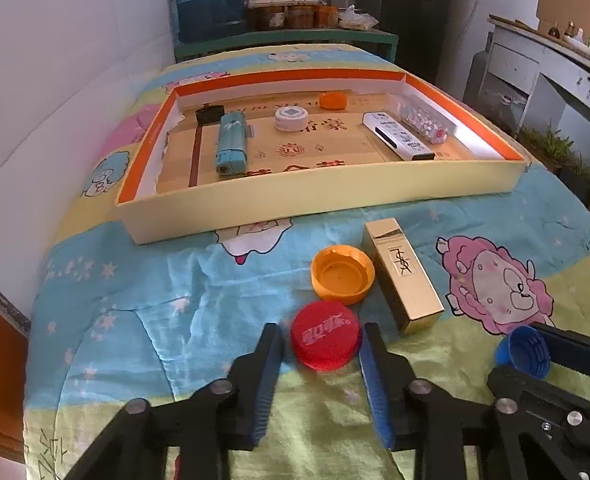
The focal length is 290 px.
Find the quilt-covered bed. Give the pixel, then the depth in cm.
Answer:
(146, 304), 13.6 cm

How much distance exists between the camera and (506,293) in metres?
0.134

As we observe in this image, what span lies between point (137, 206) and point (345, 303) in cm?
12.1

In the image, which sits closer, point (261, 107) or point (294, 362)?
point (294, 362)

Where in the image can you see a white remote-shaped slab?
(397, 142)

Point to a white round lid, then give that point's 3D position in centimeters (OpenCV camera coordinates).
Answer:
(291, 118), at (-0.4, -10.5, 23.7)

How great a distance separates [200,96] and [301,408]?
0.336 m

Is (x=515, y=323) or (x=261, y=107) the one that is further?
(x=261, y=107)

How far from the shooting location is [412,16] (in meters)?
1.484

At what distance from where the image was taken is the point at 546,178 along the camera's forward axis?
0.222 metres

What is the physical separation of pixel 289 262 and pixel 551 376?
160 millimetres

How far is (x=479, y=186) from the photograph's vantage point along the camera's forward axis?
0.614 feet

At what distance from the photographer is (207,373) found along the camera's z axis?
0.371ft

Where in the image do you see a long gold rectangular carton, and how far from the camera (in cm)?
(402, 274), 12.7 cm

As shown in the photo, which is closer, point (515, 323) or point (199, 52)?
point (515, 323)

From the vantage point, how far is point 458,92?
5.949ft

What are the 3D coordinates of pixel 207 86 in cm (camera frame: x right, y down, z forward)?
(-10.7, -18.2, 30.0)

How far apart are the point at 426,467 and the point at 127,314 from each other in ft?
0.483

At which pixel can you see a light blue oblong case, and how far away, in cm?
(230, 141), 21.5 cm

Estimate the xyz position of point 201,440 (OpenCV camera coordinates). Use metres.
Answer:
(-0.024, 0.047, 0.055)

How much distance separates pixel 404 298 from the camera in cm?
11.9

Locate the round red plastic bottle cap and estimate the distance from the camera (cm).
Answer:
(326, 341), 11.1 cm

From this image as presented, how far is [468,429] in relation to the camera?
0.181ft
